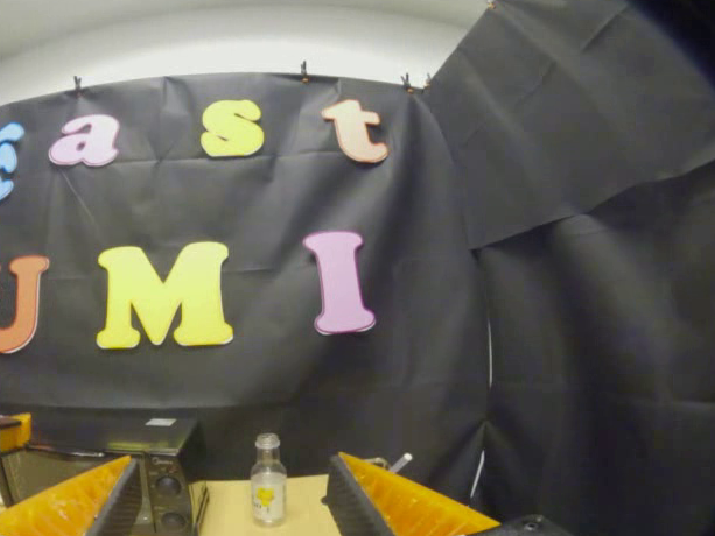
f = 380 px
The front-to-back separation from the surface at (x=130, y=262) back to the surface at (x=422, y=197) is 280mm.
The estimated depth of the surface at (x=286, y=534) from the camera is 449mm.
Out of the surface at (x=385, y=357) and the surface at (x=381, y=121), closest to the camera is the surface at (x=385, y=357).
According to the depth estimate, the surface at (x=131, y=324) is 788mm from the camera.
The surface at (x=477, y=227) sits 1061mm from the camera.
